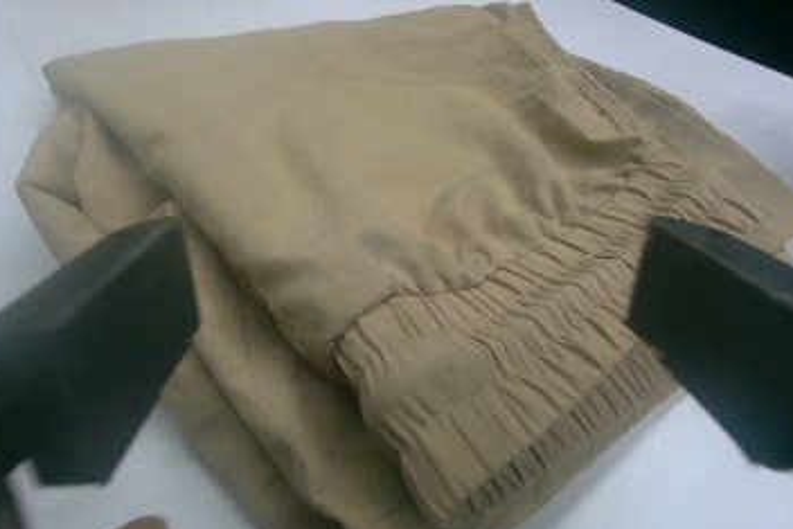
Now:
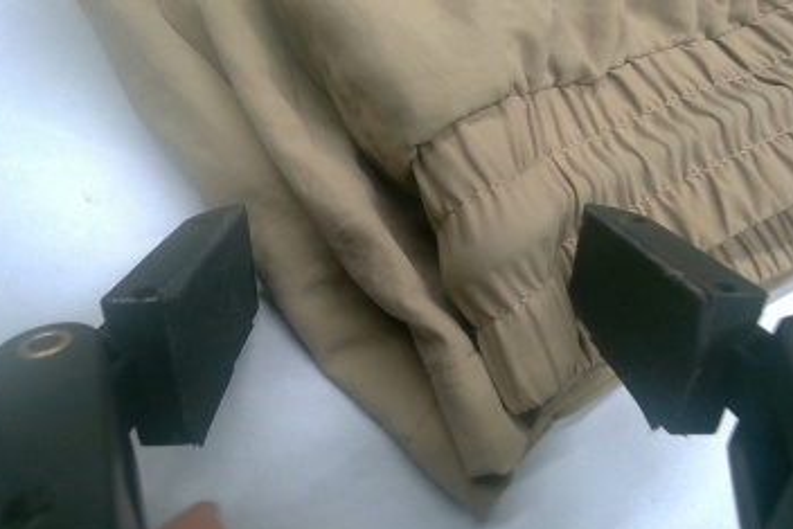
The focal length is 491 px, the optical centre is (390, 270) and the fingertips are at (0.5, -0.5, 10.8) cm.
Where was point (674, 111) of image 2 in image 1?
[544, 287]
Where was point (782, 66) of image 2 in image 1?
[610, 246]
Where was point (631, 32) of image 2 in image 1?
[496, 249]
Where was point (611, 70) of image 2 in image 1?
[489, 275]
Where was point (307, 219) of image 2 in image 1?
[251, 435]
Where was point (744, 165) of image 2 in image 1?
[611, 309]
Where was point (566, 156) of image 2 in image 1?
[474, 328]
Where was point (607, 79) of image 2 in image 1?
[488, 281]
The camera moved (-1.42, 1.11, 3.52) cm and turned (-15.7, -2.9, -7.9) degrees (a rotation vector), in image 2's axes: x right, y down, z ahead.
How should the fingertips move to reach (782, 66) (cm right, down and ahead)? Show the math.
Match in image 1: (610, 246)
Lens distortion: small
Corrected for the turn = (610, 246) rotated by (15.7, 2.9, 7.9) degrees = (662, 139)
Parallax in x = 662 − 782 = -120 px
Pixels from centre = 662 − 390 = 272 px
Depth = (focal length × move right − pixels from centre × move ahead) / parallax = (491 × (-1.42) − 272 × 3.52) / (-120) = (-697.22 − 957.44) / (-120) = -1654.66 / (-120) = 13.8 cm
Right of the camera ≈ 11.2 cm
Down from the camera ≈ -5.8 cm
From the fingertips = (right, down, depth) − fingertips = (11.2, -5.8, 13.8) − (0.5, -0.5, 10.8) = (10.7, -5.3, 3.0) cm
Would closing now pinch that exact spot? no
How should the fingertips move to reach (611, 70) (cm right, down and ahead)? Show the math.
Match in image 1: (489, 275)
Lens distortion: small
Corrected for the turn = (489, 275) rotated by (15.7, 2.9, 7.9) degrees = (527, 153)
Parallax in x = 527 − 611 = -84 px
Pixels from centre = 527 − 390 = 137 px
Depth = (focal length × move right − pixels from centre × move ahead) / parallax = (491 × (-1.42) − 137 × 3.52) / (-84) = (-697.22 − 482.24) / (-84) = -1179.46 / (-84) = 14.0 cm
Right of the camera = (x − centre x) × depth / focal length = (611 − 390) × 14.0 / 491 = 6.3 cm
Down from the camera = (y − centre y) × depth / focal length = (70 − 270) × 14.0 / 491 = -5.7 cm
From the fingertips = (right, down, depth) − fingertips = (6.3, -5.7, 14.0) − (0.5, -0.5, 10.8) = (5.8, -5.2, 3.2) cm
Would closing now pinch that exact spot? no
